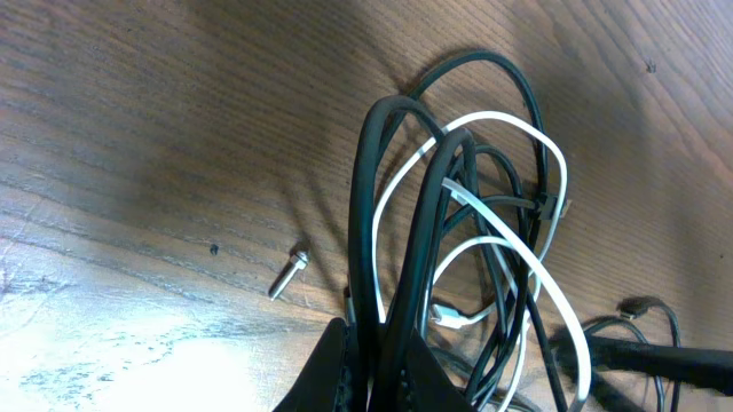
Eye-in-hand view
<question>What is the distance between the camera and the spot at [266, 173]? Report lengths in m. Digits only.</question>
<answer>0.144</answer>
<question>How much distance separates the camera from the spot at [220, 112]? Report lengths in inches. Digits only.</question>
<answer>5.3</answer>
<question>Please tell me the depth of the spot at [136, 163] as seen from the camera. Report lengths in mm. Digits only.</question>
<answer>123</answer>
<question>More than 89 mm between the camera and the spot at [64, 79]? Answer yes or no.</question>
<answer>Yes.</answer>
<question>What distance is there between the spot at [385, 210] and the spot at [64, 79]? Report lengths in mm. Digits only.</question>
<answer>124</answer>
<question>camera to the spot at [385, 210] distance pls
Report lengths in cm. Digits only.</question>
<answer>17.2</answer>
